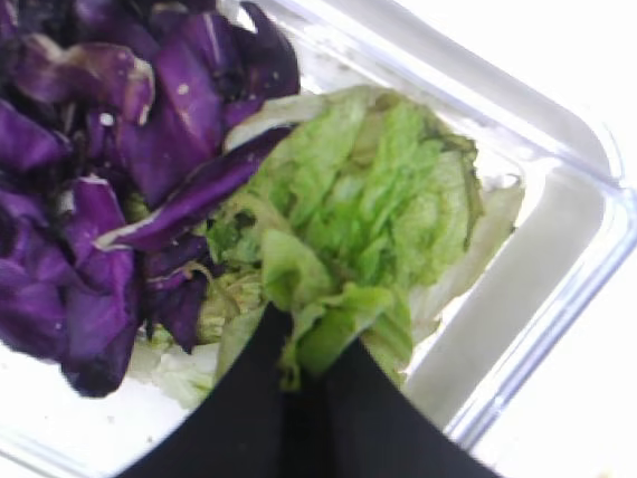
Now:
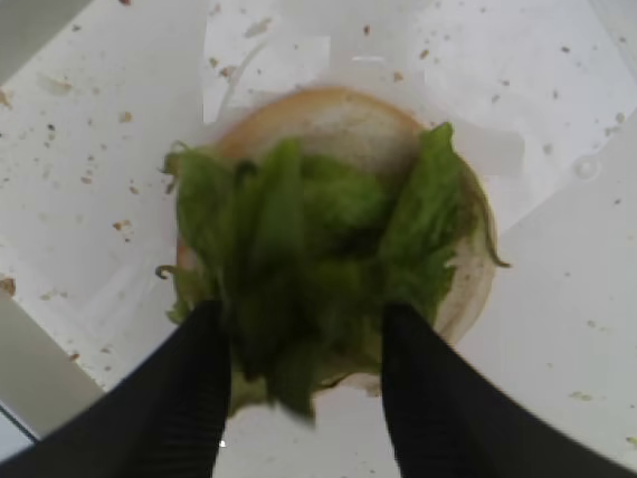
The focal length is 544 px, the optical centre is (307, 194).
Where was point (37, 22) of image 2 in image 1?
out of view
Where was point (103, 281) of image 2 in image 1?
out of view
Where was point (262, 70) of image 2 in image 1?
out of view
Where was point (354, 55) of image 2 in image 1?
out of view
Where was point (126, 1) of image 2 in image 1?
out of view
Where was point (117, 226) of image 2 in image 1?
out of view
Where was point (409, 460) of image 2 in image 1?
on the gripper
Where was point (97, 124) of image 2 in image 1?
out of view
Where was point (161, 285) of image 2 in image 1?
out of view
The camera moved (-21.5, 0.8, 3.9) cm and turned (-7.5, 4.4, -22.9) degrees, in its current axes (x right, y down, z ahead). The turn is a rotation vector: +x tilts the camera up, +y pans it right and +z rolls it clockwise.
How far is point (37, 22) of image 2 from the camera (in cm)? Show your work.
Match in image 1: out of view, so can't triangulate
Estimated depth ≈ 14.7 cm
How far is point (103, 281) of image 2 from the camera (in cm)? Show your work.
Match in image 1: out of view, so can't triangulate
Estimated depth ≈ 18.0 cm
